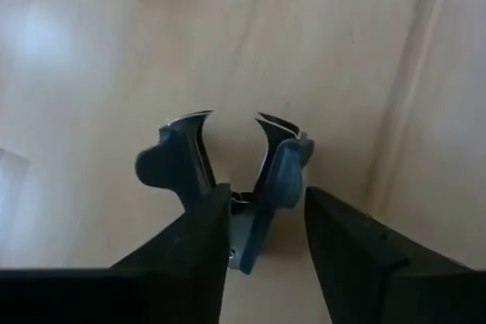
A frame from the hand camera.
What's the horizontal offset of the blue stapler remover near (288, 174) from the tool tip in this view?
right 6 mm
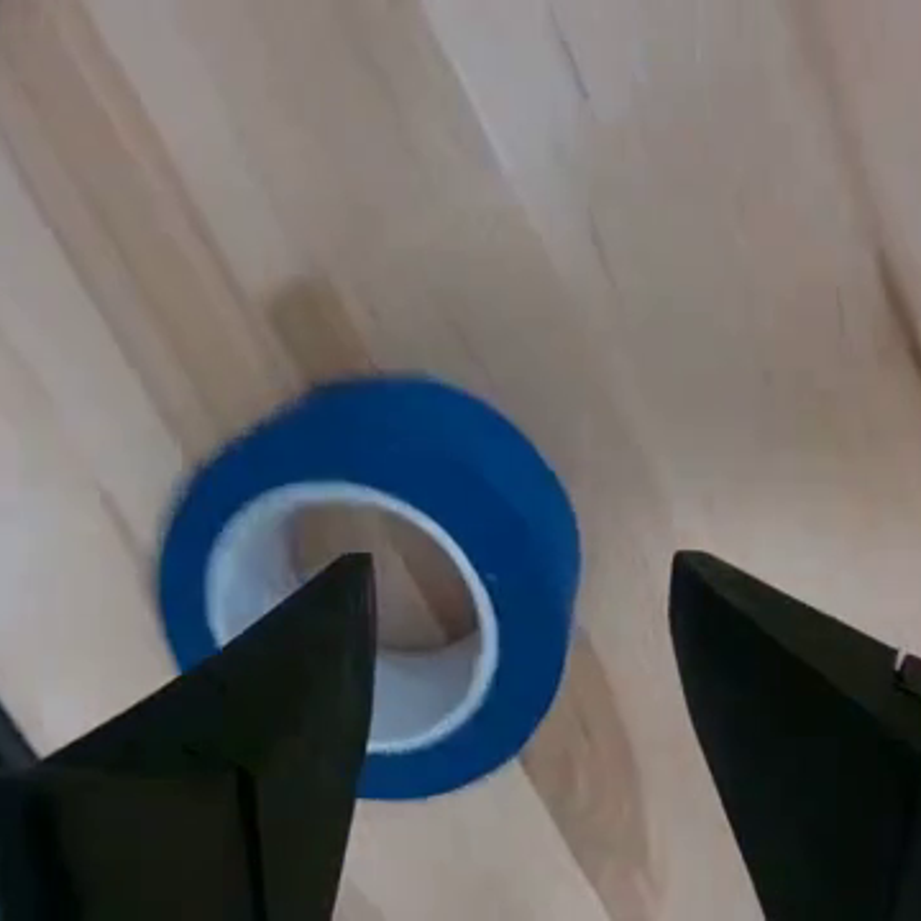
What's the horizontal offset of the dark blue tape roll near (372, 587) from the tool tip in this view?
left 22 mm
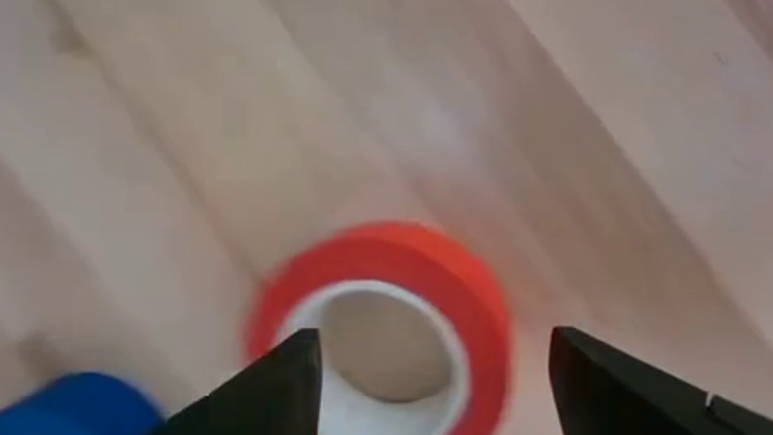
What's the horizontal offset of the dark blue roll near (56, 427) from the tool tip in this view?
left 109 mm
